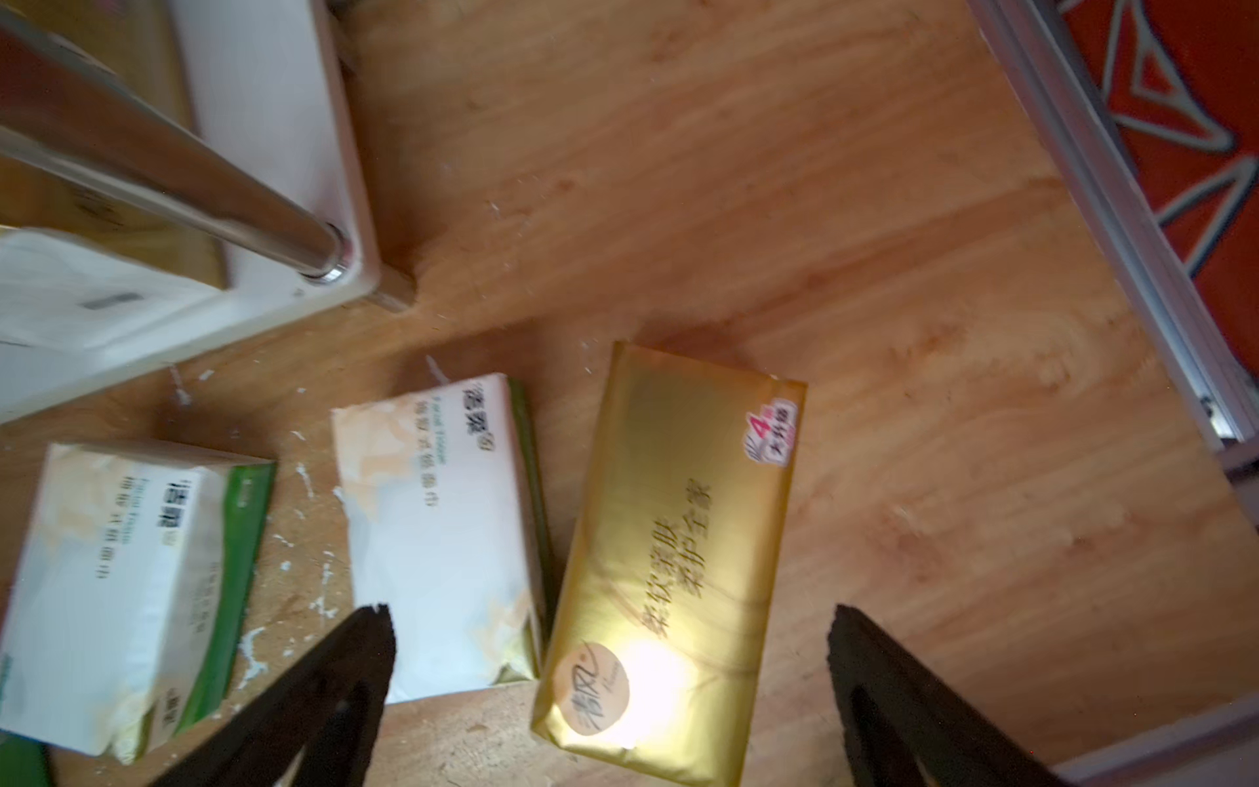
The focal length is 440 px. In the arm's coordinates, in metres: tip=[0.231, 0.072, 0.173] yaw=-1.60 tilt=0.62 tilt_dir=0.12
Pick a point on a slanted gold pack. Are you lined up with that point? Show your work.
Slanted gold pack: at (658, 641)
Going straight down, the gripper lands at: (641, 549)
Gap right in the picture: about 0.007 m
Gap up in the picture: about -0.034 m
Picture right, in the arm's axes = (cos(yaw), sin(yaw)) = (cos(-1.60), sin(-1.60)) = (-0.029, -1.000)
Picture up, in the arm's axes = (-sin(yaw), cos(yaw)) = (1.000, -0.029)
Move = gap right * picture right + gap up * picture up = 0.007 * (-0.029, -1.000) + (-0.034) * (1.000, -0.029) = (-0.034, -0.006) m
New position = tip + move = (0.231, 0.072) + (-0.034, -0.006) = (0.197, 0.066) m
Distance to move = sqrt((-0.034)^2 + (-0.006)^2) = 0.035 m
Lined up (within 0.02 m)? 0.035 >= 0.02, so no
